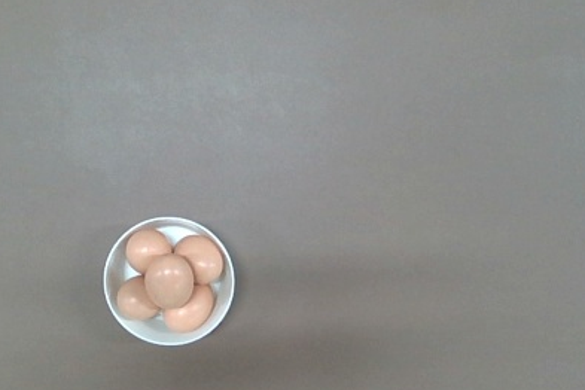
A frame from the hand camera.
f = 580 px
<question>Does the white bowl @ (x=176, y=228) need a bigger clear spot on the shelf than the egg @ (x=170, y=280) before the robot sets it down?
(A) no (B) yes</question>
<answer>B</answer>
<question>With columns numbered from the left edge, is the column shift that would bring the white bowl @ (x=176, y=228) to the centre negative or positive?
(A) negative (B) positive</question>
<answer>B</answer>
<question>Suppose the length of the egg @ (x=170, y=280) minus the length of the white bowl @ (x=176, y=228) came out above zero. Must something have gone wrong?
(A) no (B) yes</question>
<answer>B</answer>
